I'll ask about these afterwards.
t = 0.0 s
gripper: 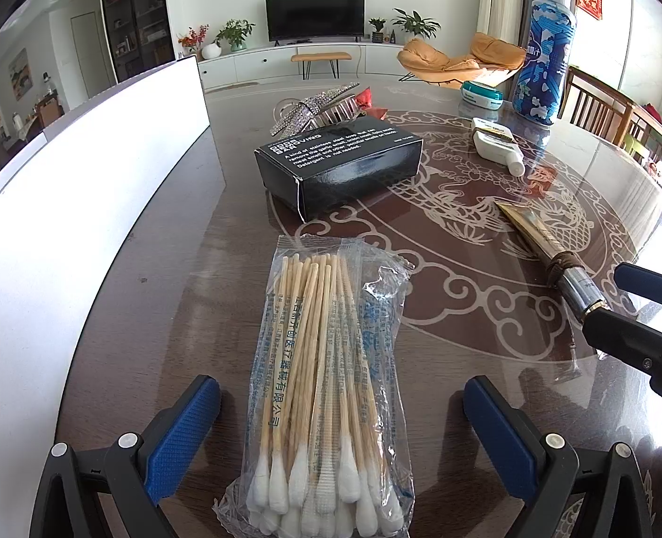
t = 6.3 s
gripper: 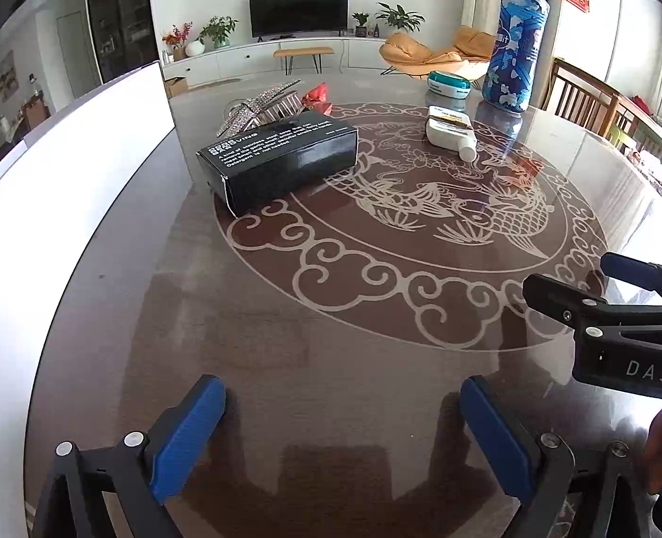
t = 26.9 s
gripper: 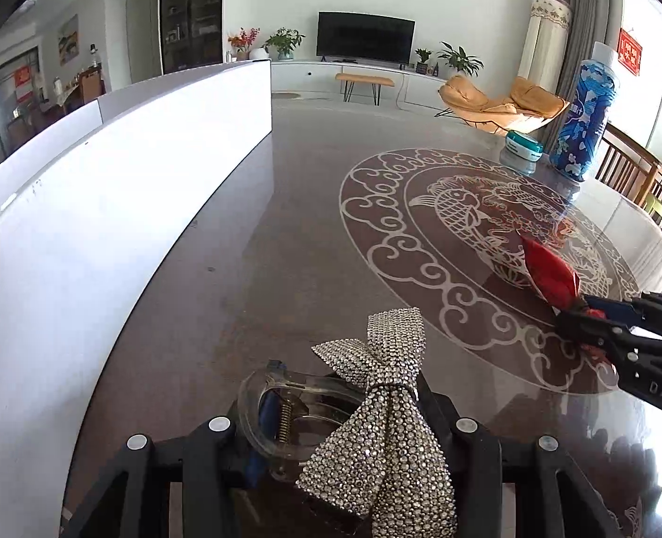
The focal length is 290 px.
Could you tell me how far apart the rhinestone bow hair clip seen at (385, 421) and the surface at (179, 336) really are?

Roughly 11.8 cm.

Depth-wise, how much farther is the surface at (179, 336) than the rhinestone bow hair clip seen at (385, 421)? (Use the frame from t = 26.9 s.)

I'd say 6.8 cm.

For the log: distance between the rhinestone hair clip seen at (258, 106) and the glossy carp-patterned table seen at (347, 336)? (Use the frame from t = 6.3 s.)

Around 19.1 cm, point to point.

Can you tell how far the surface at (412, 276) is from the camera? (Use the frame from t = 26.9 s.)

Maybe 17.6 cm.

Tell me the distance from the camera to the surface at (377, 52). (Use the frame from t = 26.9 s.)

The camera is 217.3 cm from the surface at (377, 52).

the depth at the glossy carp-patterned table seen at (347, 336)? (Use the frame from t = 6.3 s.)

It's about 13.0 cm away.

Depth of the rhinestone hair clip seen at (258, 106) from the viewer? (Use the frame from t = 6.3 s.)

The depth is 20.3 cm.

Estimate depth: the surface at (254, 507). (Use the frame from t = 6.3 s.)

8.1 cm or so.

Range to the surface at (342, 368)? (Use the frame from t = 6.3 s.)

12.0 cm from the camera.

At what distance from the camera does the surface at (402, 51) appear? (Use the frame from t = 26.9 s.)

About 211.9 cm.

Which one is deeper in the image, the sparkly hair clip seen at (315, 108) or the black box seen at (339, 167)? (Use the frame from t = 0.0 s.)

The sparkly hair clip is further away.

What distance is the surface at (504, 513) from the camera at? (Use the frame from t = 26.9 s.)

The surface at (504, 513) sits about 7.7 cm away.

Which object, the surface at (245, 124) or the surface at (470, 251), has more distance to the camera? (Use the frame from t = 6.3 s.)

The surface at (245, 124).

